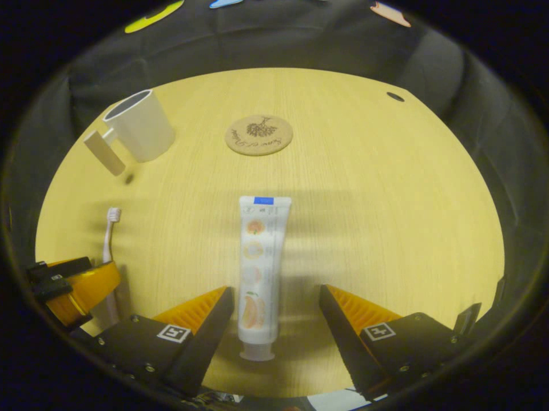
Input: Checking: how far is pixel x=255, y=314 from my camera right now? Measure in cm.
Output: Looks like 12.1 centimetres.
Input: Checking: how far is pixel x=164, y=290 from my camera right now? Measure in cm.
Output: Looks like 14.4 centimetres.
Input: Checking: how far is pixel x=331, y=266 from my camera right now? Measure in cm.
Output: Looks like 15.6 centimetres.
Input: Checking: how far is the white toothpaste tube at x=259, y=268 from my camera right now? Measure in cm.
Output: Looks like 14.4 centimetres.
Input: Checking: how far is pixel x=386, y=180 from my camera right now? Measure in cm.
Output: Looks like 20.1 centimetres.
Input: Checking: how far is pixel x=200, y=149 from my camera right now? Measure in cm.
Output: Looks like 22.7 centimetres.
